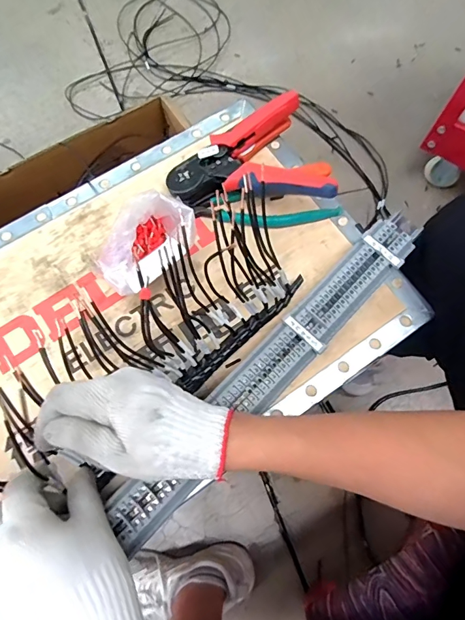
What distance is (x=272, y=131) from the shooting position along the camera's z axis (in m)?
0.465

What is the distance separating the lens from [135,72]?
3.431ft

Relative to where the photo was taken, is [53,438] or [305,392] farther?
[305,392]

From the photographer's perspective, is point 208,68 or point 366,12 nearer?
point 208,68

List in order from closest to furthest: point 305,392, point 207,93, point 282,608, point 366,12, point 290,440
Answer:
point 290,440 < point 305,392 < point 282,608 < point 207,93 < point 366,12

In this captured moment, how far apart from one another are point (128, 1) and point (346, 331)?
121.0 centimetres

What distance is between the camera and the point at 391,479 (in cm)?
27.4

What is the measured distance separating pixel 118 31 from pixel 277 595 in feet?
4.387

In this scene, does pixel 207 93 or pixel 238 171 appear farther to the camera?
pixel 207 93

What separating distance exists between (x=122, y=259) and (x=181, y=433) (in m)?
0.160

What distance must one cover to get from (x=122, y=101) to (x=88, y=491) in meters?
0.977

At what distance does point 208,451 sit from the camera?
27.1cm

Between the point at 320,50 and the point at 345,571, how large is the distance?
123.4cm

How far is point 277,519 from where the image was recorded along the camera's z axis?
0.710 meters

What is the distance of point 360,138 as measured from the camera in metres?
1.016

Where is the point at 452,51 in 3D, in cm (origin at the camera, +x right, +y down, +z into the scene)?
(63.2, -74.1, 118.5)

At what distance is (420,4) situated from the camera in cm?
125.0

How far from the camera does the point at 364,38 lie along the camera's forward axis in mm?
1186

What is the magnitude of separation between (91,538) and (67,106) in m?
1.033

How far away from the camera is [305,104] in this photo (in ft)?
3.387

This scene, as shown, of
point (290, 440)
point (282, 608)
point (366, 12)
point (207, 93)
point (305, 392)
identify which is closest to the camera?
point (290, 440)

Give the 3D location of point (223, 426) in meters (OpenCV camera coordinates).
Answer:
(-0.006, 0.079, 0.279)

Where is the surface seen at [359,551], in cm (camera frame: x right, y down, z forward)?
(21.4, 40.6, 69.5)
